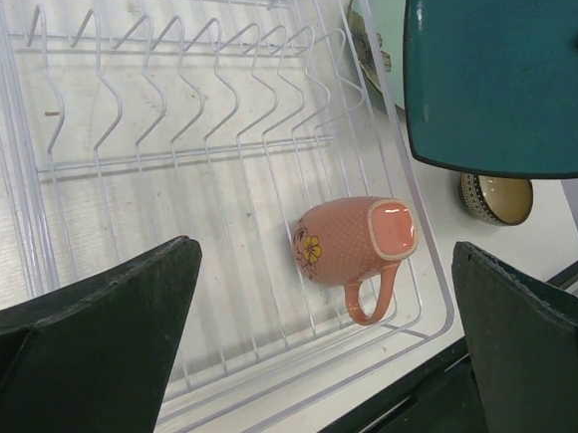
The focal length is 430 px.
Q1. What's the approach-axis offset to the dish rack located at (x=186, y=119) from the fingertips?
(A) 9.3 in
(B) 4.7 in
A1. A

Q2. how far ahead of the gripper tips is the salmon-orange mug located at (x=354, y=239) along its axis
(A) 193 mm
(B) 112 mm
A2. B

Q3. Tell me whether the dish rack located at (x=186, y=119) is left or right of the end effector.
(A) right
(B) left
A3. B

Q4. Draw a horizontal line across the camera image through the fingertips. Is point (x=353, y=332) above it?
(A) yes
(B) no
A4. B

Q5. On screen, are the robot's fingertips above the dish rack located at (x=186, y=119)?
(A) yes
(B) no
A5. B

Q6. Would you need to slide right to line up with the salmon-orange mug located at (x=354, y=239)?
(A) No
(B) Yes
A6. B

